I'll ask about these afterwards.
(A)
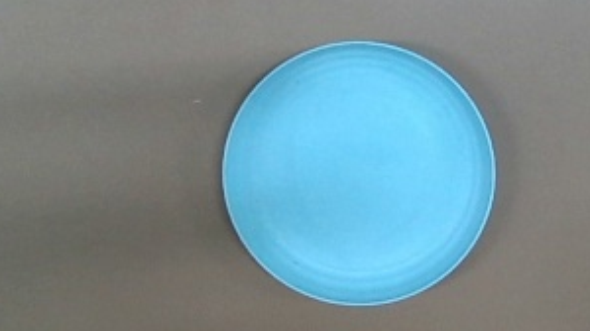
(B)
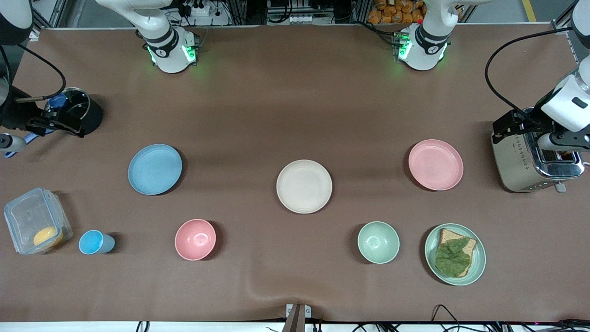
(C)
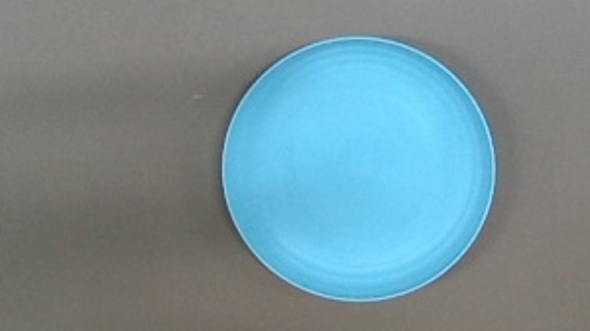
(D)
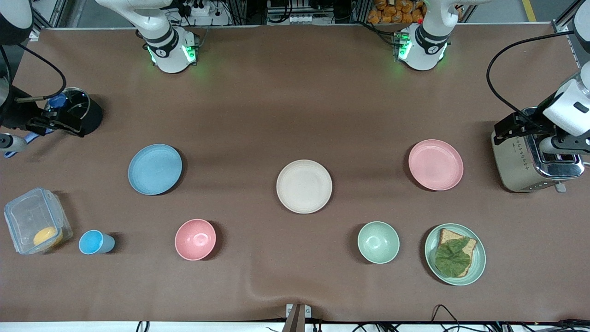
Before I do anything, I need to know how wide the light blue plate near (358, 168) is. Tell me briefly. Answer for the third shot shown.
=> roughly 20.8 centimetres
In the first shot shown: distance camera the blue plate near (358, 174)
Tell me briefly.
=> Around 58.4 centimetres.
